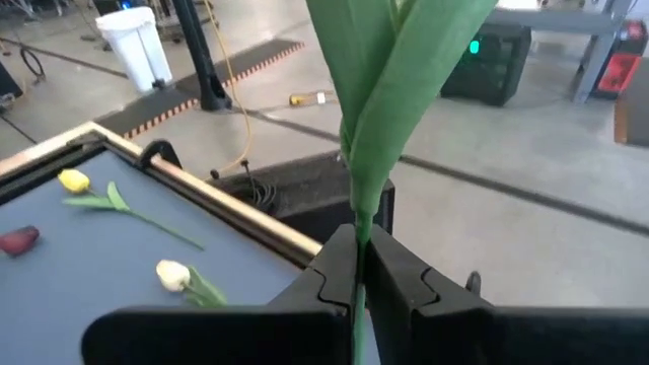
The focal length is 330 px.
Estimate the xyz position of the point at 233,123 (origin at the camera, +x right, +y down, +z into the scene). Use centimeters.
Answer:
(-76.5, -49.7, 262.2)

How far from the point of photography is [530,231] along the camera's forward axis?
4.971 feet

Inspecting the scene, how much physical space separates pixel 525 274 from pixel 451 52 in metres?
1.541

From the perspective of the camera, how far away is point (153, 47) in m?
3.231

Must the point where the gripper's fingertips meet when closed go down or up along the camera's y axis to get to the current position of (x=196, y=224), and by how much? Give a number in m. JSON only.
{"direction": "down", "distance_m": 0.045}

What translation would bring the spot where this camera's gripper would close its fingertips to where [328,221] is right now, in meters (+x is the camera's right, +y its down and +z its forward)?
(-0.013, 0.087, 0.835)

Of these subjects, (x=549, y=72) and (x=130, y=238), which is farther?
(x=549, y=72)

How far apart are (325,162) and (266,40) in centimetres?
345.7

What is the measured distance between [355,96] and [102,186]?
0.673 metres

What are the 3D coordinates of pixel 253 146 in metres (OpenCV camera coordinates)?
(-0.541, -0.275, 2.333)

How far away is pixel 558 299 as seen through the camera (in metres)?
1.246

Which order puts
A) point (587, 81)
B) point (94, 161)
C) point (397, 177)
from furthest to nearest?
point (587, 81) > point (397, 177) > point (94, 161)

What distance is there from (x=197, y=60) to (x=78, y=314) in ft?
8.593

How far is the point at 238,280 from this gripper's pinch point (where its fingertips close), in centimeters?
36.7

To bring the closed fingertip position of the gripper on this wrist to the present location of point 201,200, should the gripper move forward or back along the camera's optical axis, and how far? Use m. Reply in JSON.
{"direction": "forward", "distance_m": 0.438}

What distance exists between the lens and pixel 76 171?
1.933 feet

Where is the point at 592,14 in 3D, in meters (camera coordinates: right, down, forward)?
(1.752, -1.132, 2.141)

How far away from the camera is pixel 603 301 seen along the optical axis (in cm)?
123.0

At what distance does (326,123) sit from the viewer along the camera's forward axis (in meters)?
2.481

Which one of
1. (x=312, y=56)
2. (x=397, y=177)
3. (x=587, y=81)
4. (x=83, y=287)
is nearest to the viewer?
(x=83, y=287)

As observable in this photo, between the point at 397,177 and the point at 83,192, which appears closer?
the point at 83,192

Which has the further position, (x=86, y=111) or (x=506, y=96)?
(x=86, y=111)

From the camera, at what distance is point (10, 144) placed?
2.586m

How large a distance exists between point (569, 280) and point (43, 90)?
4.691 meters

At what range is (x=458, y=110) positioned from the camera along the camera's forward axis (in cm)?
247.0

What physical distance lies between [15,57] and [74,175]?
5388 millimetres

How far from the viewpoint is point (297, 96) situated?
2.807 m
